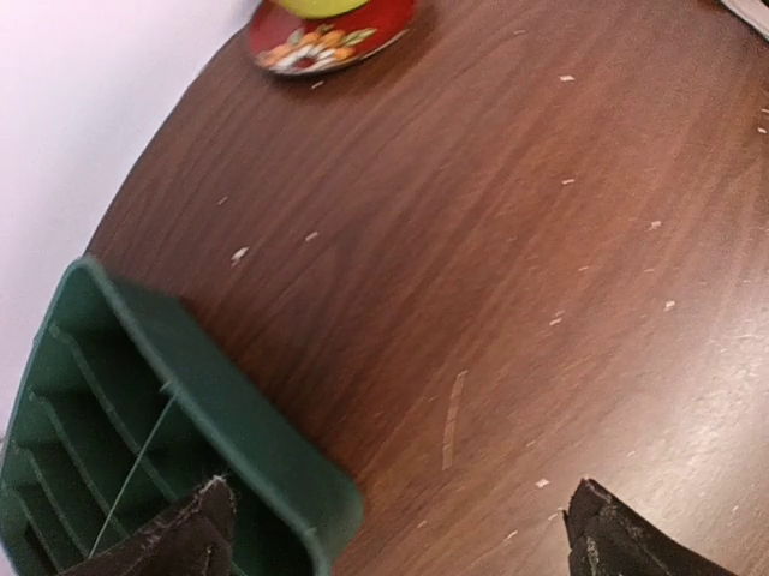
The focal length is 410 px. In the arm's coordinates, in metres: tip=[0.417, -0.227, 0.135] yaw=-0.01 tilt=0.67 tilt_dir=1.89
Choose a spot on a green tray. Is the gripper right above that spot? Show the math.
Green tray: at (132, 411)
Going straight down, the gripper lands at: (455, 441)
Offset right in the image ~ -0.185 m
Offset up in the image ~ 0.007 m
Image right, in the arm's axes = (cos(yaw), sin(yaw)) = (cos(-0.01), sin(-0.01)) = (1.000, -0.010)
Image up, in the arm's axes = (-sin(yaw), cos(yaw)) = (0.010, 1.000)
Move = offset right * image right + offset up * image up = -0.185 * (1.000, -0.010) + 0.007 * (0.010, 1.000) = (-0.185, 0.009) m
Target = tip + move = (0.417, -0.227) + (-0.185, 0.009) = (0.232, -0.218) m
Length of the move = sqrt((-0.185)**2 + 0.009**2) = 0.185 m
Lined up (within 0.02 m)? 0.185 >= 0.02, so no
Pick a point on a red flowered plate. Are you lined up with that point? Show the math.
Red flowered plate: at (290, 45)
Going straight down, the gripper lands at: (455, 441)
Offset right in the image ~ -0.117 m
Offset up in the image ~ 0.290 m
Image right, in the arm's axes = (cos(yaw), sin(yaw)) = (cos(-0.01), sin(-0.01)) = (1.000, -0.010)
Image up, in the arm's axes = (-sin(yaw), cos(yaw)) = (0.010, 1.000)
Move = offset right * image right + offset up * image up = -0.117 * (1.000, -0.010) + 0.290 * (0.010, 1.000) = (-0.114, 0.291) m
Target = tip + move = (0.417, -0.227) + (-0.114, 0.291) = (0.303, 0.064) m
Length of the move = sqrt((-0.114)**2 + 0.291**2) = 0.313 m
Lined up (within 0.02 m)? 0.313 >= 0.02, so no
